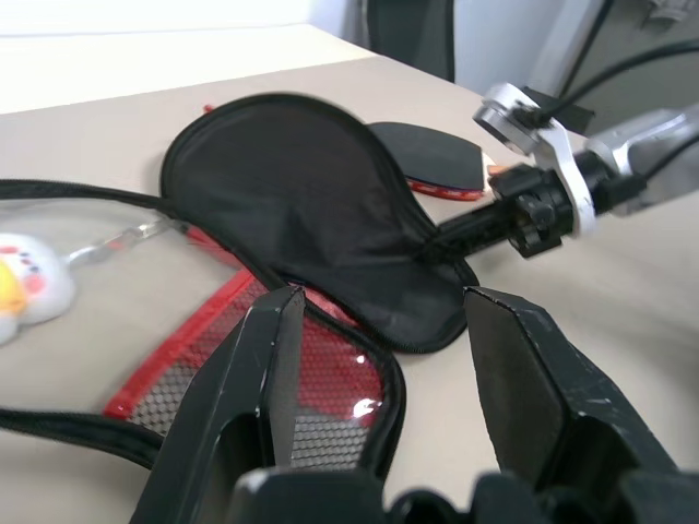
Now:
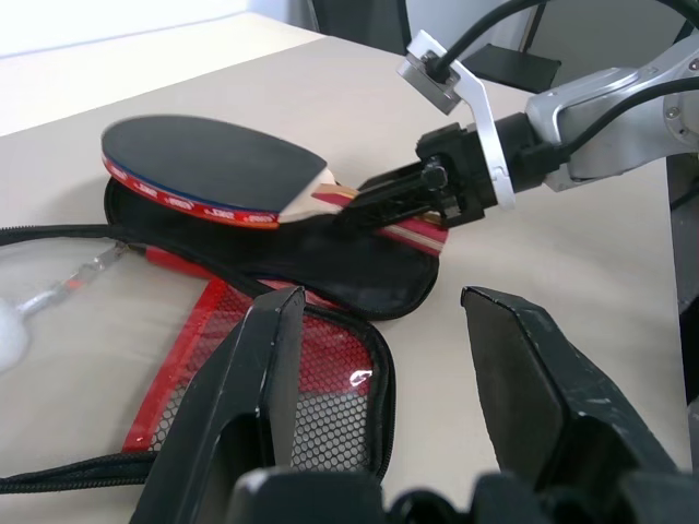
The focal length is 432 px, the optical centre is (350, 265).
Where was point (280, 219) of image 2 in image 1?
moved
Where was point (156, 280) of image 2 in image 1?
[195, 258]
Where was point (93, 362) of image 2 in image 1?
[125, 329]
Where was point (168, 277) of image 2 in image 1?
[207, 257]
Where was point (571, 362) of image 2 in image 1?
on the gripper
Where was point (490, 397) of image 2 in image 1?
on the gripper
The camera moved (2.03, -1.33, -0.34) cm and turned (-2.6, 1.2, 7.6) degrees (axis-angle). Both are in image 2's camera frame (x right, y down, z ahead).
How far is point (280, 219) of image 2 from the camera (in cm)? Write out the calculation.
Same point in image 1: it moved, so can't triangulate
Depth ≈ 28.1 cm
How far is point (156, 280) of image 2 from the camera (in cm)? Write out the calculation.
Same point in image 1: (195, 258)
Lens distortion: small
Corrected for the turn = (195, 258) rotated by (2.6, -1.2, -7.6) degrees = (184, 260)
Disparity in x = 184 - 156 = 28 px
Pixels from centre = 184 - 350 = -166 px
Depth = (focal length × move right - pixels from centre × move ahead) / disparity = (432 × 2.03 - (-166) × (-0.34)) / 28 = (876.96 - 56.44) / 28 = 820.52 / 28 = 29.3 cm
